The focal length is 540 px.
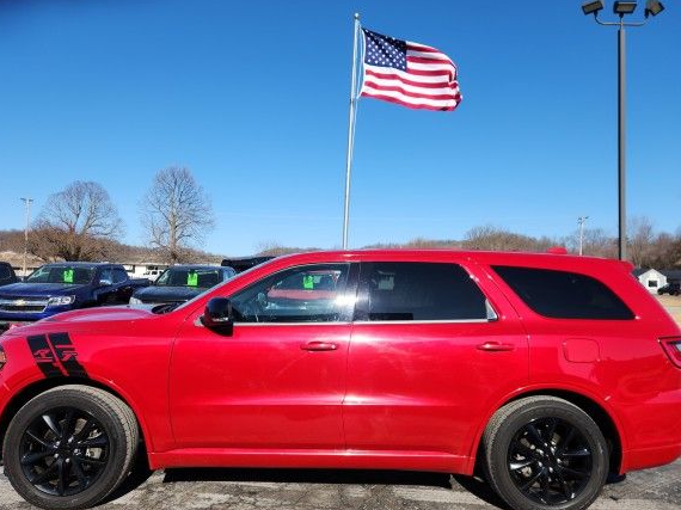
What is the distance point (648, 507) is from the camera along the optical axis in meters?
3.80

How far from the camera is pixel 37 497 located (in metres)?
3.52

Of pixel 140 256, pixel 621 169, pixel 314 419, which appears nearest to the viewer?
pixel 314 419

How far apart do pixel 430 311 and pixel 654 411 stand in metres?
1.60

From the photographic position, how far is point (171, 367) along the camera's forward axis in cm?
352

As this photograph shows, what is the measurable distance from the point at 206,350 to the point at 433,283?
1.60 metres

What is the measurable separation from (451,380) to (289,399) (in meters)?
1.05

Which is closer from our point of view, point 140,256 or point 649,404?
point 649,404

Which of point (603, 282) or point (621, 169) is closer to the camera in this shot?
point (603, 282)

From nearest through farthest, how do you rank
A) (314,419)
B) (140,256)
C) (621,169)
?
(314,419), (621,169), (140,256)

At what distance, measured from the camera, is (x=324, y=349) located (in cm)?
353

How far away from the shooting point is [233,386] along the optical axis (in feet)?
11.6

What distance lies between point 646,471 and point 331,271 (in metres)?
3.19

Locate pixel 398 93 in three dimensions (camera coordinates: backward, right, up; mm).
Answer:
(-13288, 1405, 3911)

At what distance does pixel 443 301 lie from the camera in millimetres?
3729

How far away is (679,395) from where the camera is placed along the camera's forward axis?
143 inches

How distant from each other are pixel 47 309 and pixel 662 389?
9865mm

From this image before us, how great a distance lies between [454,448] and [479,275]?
1179 millimetres

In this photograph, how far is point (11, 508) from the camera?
3.55m

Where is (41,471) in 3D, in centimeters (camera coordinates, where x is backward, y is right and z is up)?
(-364, -202, -146)

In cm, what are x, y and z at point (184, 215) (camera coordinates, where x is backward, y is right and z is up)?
(-5812, -1667, 420)

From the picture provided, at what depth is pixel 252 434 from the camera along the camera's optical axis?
3.52 m
